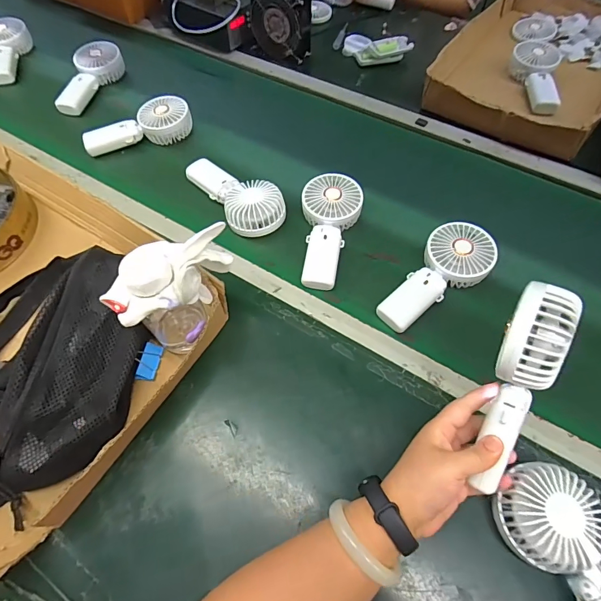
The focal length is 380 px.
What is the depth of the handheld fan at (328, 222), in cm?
54.5
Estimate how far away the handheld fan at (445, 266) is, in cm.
50.2
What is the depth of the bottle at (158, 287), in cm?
42.2
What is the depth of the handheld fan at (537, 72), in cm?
74.2
